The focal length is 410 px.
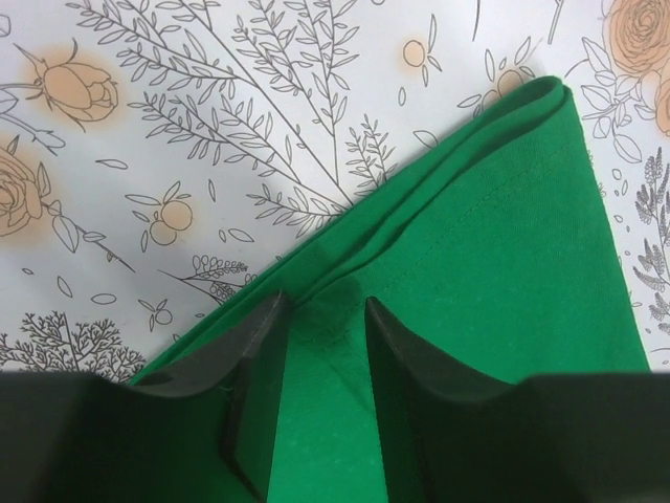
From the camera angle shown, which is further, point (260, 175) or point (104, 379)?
point (260, 175)

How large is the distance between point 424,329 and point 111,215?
0.408 ft

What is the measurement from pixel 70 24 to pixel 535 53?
0.509 feet

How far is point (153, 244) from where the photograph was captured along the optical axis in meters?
0.135

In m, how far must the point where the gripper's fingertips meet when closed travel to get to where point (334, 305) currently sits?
0.007

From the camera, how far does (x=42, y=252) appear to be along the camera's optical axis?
127 mm

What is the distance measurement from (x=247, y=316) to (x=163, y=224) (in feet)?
0.144

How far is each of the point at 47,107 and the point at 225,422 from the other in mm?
106

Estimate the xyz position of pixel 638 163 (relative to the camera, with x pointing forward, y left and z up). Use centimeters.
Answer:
(18.1, -13.9, 4.1)

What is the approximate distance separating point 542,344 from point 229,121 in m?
0.169

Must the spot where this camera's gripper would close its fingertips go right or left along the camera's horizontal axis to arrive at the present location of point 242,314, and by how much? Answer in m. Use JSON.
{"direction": "left", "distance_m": 0.029}

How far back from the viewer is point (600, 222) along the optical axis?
18.2 centimetres

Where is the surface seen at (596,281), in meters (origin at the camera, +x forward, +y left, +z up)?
(0.190, -0.126, -0.012)

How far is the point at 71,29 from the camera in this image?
113mm

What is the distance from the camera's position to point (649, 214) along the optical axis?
19.2cm

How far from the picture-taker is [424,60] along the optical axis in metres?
0.142

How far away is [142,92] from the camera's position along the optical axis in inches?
4.80

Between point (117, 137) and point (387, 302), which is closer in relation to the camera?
point (117, 137)

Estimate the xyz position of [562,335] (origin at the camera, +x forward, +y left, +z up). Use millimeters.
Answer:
(194, -112, -38)

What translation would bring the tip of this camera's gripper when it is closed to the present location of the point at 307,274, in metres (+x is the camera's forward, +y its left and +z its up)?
(0.000, 0.006, 0.011)

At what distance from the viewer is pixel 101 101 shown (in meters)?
0.120

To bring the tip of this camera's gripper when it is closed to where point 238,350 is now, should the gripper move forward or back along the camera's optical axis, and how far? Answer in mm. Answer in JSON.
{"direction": "back", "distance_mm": 56}

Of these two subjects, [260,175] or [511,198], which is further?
[511,198]

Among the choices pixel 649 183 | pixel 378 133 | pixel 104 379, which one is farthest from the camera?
pixel 649 183

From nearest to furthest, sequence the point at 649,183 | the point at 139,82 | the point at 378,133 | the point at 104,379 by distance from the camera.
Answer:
the point at 104,379 < the point at 139,82 < the point at 378,133 < the point at 649,183

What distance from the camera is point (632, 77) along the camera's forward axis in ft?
0.549

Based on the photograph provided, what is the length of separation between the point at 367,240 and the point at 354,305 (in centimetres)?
2.6
